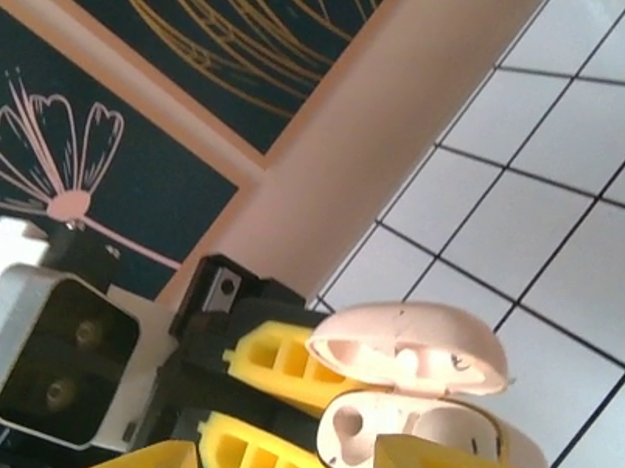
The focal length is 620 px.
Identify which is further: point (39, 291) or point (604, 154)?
point (604, 154)

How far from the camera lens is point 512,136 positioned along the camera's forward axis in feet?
1.897

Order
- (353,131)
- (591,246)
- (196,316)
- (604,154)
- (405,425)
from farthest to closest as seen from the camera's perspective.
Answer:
1. (353,131)
2. (604,154)
3. (591,246)
4. (196,316)
5. (405,425)

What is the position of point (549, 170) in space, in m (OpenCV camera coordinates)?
(0.197, -0.053, 0.525)

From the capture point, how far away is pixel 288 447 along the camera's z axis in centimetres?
16.6

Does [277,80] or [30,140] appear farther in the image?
[277,80]

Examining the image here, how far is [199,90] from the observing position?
61.0 cm

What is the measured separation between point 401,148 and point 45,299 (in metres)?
0.606

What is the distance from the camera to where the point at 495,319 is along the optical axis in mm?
483

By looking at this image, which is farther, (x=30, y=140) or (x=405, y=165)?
(x=405, y=165)

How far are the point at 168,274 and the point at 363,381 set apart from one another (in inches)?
20.49

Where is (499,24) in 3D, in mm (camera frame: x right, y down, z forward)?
(217, -244, 732)

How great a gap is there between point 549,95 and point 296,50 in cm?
25.0

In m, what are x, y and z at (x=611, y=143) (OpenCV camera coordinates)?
(0.234, -0.071, 0.497)

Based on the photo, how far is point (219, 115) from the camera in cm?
62.7

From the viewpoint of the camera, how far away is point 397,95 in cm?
70.2

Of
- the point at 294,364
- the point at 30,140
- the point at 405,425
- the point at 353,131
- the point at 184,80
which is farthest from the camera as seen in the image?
the point at 353,131

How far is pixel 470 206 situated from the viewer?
56.8 centimetres

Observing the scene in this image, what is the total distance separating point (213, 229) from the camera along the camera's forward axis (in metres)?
0.661

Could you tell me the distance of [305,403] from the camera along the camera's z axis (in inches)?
7.28

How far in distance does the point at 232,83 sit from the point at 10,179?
235mm

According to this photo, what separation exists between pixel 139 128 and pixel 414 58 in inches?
12.42

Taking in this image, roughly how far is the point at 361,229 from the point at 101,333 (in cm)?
50.4
